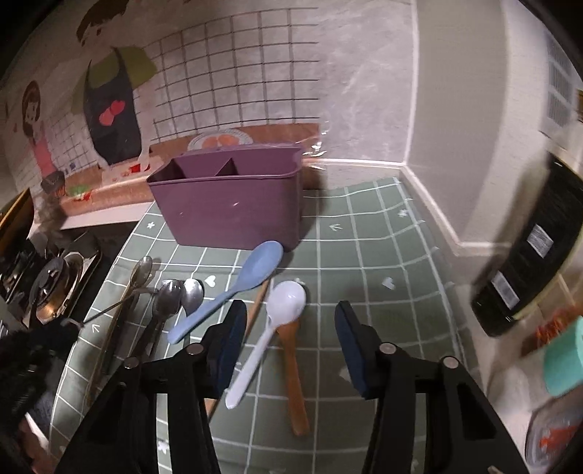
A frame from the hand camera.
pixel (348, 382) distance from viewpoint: 160 millimetres
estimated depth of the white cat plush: not in view
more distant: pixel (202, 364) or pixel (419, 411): pixel (419, 411)
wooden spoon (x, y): (293, 372)
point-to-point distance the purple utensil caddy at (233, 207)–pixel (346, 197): 189 millimetres
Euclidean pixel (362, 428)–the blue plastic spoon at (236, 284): 190 millimetres
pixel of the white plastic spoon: (269, 328)
